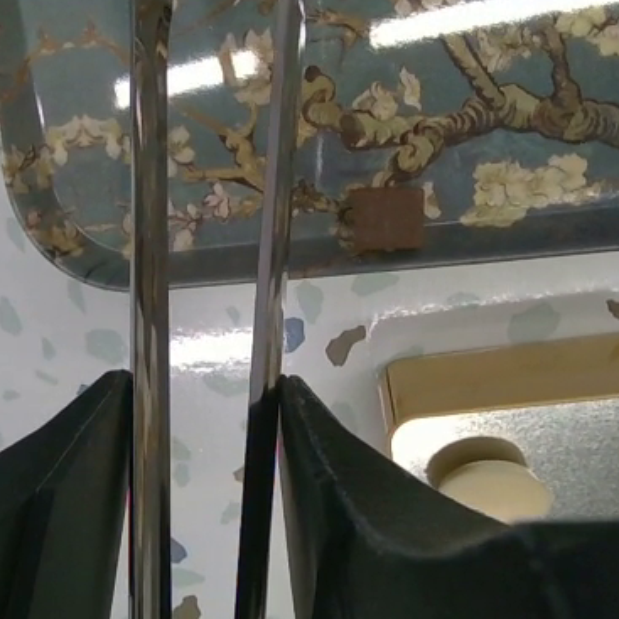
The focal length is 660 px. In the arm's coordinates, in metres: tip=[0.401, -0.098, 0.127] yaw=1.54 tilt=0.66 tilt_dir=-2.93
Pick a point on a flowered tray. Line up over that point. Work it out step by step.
Flowered tray: pixel (53, 69)
Spot straight below the gripper: (265, 285)
Offset right in the picture ≈ -0.079 m
Offset up in the picture ≈ 0.080 m
Picture right, in the arm's axes = (cos(yaw), sin(yaw)) = (cos(1.54), sin(1.54)) = (0.031, 1.000)
Picture up, in the arm's axes = (-sin(yaw), cos(yaw)) = (-1.000, 0.031)
Move = offset right · picture right + offset up · picture up = -0.079 · (0.031, 1.000) + 0.080 · (-1.000, 0.031) = (-0.082, -0.077) m
Target = tip + move = (0.401, -0.098) + (-0.082, -0.077) = (0.319, -0.175) m
Distance to move = √((-0.082)² + (-0.077)²) = 0.112 m
Lined up before the move (within 0.02 m)? 0.112 ≥ 0.02, so no
